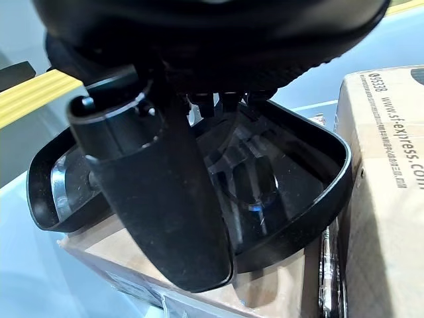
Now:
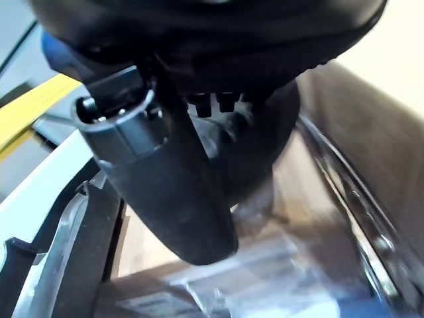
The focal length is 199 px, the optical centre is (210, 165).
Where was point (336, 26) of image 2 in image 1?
on the gripper
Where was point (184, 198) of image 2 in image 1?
on the gripper
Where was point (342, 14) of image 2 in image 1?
on the gripper
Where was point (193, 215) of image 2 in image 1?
on the gripper
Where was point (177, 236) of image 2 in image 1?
on the gripper
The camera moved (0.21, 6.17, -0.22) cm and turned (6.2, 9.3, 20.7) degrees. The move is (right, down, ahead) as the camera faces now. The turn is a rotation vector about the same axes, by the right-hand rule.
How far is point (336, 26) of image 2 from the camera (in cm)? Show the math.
In image 1: it moves with the camera, so can't triangulate
Estimated depth ≈ 4.4 cm
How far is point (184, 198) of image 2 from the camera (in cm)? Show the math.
In image 1: it moves with the camera, so can't triangulate
Estimated depth ≈ 6.6 cm
